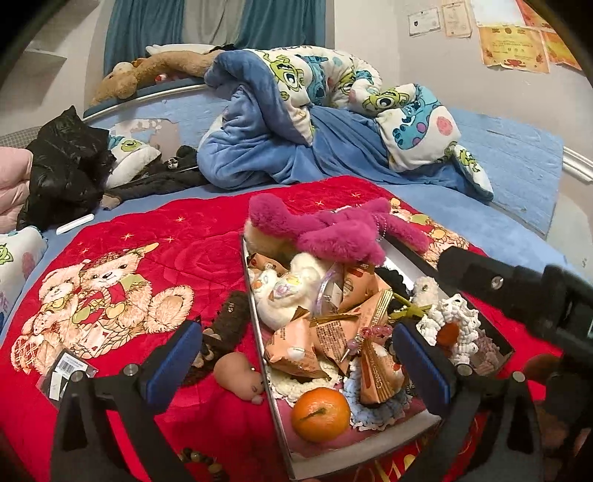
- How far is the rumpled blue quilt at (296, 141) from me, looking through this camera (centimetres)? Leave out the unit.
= 73.8
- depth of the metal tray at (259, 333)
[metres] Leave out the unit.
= 0.176
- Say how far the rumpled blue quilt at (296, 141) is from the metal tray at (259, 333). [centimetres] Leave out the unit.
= 73.3
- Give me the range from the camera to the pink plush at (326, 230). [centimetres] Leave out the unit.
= 21.5
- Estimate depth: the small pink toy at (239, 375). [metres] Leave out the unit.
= 0.155
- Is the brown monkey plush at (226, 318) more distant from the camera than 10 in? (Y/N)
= N
